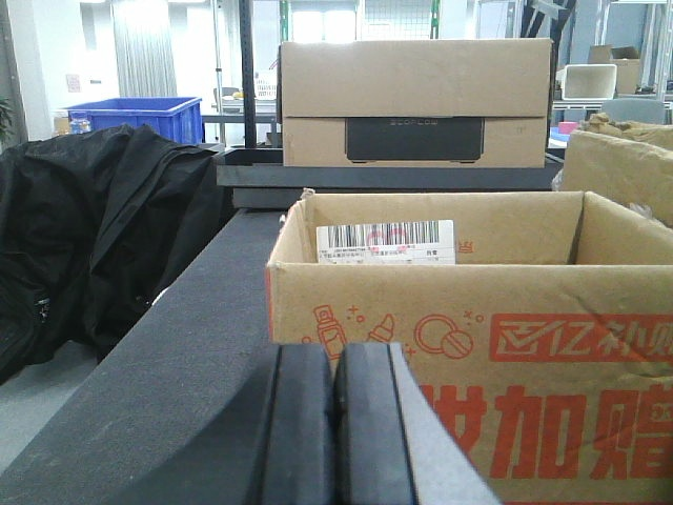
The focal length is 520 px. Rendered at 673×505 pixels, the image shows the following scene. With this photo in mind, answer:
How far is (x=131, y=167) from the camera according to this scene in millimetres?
1082

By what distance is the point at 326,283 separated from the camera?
0.229m

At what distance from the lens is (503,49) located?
85.4 centimetres

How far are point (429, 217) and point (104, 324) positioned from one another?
927 millimetres

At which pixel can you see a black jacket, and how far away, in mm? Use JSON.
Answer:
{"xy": [96, 233], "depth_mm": 1116}

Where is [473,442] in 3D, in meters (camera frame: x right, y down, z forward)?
(0.070, 0.100, 0.245)

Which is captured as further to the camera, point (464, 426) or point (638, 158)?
point (638, 158)

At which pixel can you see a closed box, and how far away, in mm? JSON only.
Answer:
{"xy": [415, 100], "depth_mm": 894}

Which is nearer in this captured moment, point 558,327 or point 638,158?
point 558,327

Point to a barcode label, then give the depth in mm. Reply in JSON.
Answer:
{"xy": [386, 242], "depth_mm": 359}

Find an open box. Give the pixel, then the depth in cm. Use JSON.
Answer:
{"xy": [473, 368], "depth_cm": 23.0}

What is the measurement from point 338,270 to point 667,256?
0.570ft

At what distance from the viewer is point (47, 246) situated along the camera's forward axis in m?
1.102

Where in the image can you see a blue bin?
[138, 117]

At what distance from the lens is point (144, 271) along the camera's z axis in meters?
1.087

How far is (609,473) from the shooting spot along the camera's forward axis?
0.243m

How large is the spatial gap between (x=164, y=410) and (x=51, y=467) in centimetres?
7.9

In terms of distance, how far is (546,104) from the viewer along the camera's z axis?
87.9 cm

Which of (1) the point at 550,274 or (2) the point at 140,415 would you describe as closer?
(1) the point at 550,274

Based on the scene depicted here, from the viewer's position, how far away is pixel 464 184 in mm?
899

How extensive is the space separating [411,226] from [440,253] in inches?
1.05

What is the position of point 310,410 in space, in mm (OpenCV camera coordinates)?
(-2, 27, 79)
